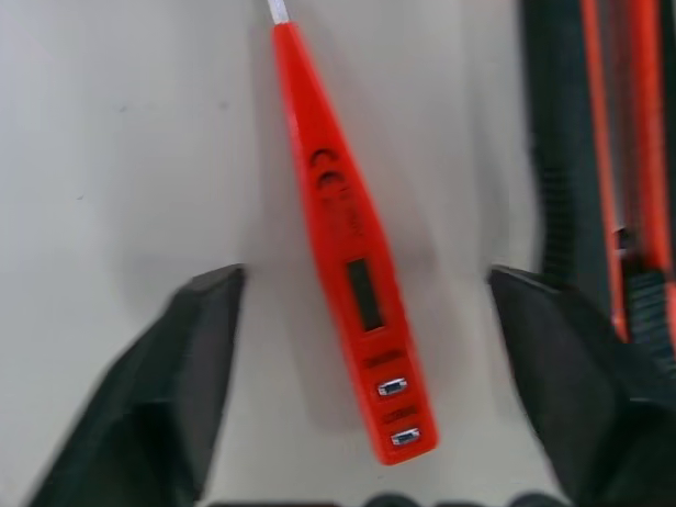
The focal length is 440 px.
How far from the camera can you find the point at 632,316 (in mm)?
101

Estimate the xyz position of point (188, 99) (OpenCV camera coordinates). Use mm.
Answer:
(-31, -32, 89)

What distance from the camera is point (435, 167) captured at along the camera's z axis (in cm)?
9.9

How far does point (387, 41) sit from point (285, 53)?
0.073 feet

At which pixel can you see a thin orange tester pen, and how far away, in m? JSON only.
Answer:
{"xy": [351, 267], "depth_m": 0.092}

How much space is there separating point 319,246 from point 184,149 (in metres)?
0.035

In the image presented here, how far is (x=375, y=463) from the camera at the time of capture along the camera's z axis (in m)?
0.111

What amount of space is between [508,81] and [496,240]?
0.036 m

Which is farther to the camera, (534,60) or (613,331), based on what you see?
(534,60)

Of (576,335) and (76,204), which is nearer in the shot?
(576,335)

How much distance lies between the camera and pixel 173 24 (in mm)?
86

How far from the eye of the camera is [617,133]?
0.324 ft

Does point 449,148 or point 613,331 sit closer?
point 613,331

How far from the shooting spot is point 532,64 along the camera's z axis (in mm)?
97

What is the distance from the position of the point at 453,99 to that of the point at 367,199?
0.099ft

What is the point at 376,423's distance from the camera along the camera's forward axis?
0.099 m

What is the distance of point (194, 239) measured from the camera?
94 millimetres

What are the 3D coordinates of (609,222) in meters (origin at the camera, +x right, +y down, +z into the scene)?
(0.061, -0.007, 0.098)
